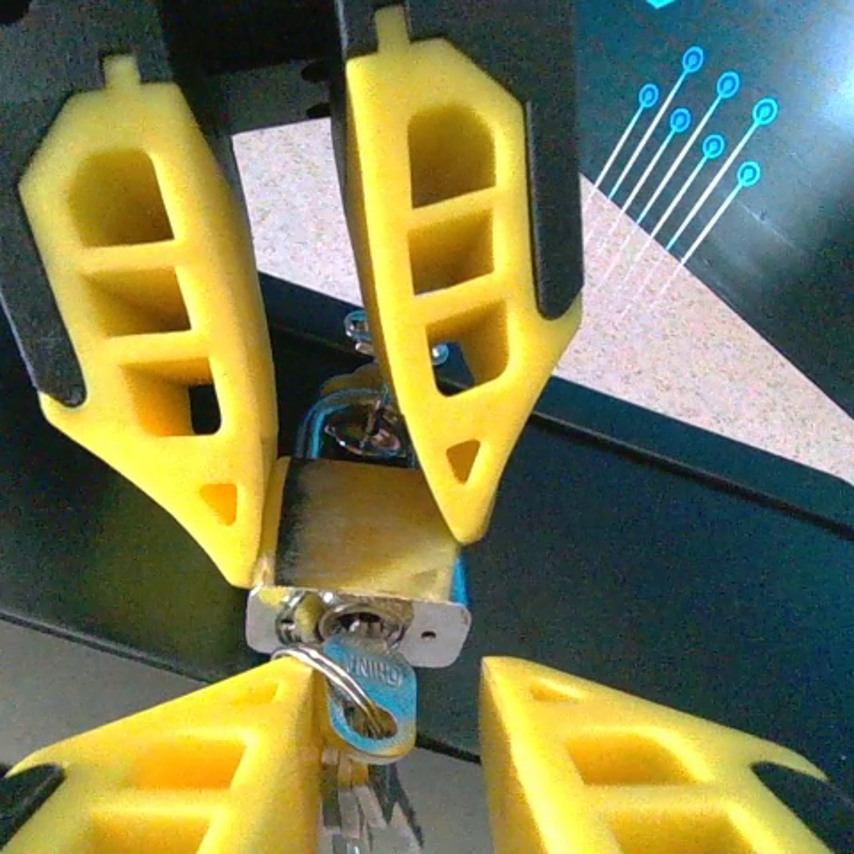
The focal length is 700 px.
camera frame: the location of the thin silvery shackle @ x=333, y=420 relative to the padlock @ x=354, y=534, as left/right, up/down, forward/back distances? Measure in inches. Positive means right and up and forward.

(-0.2, 0.6, 0.8)

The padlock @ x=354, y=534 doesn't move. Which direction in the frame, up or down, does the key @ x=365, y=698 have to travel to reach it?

up

